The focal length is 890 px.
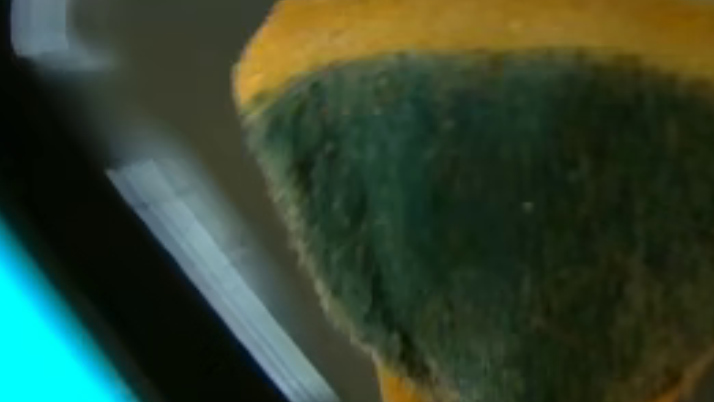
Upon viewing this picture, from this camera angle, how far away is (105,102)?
21.1 cm

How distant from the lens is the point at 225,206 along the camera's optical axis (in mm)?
206

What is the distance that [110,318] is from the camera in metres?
0.194

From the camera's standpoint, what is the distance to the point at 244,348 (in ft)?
0.688

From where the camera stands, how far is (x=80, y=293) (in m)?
0.192

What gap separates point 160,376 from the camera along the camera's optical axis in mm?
194

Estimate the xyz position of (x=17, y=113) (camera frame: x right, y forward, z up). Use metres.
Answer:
(-0.071, 0.207, 0.019)

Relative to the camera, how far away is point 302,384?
207mm

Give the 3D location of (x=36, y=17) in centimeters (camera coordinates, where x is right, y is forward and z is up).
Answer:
(-6.8, 21.0, 4.0)

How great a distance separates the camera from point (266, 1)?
196 millimetres

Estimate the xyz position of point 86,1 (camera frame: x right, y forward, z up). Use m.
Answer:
(-0.058, 0.209, 0.044)

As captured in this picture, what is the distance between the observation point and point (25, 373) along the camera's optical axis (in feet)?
0.770
